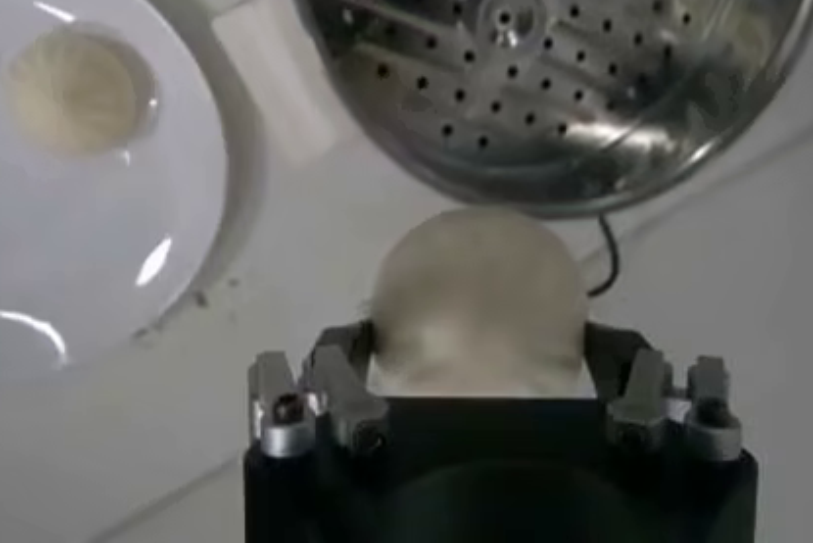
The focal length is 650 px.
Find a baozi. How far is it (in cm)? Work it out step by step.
Position in the image: (477, 302)
Edge pixels: (371, 301), (588, 301)
Apparent span = 588 - 371 = 217 px
Real span ~ 7.9 cm
Distance = focal length * real span / apparent span = 650 * 7.9 / 217 = 23.7 cm
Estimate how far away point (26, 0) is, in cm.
41.5
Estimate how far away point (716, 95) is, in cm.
37.6
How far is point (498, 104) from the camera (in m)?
0.395
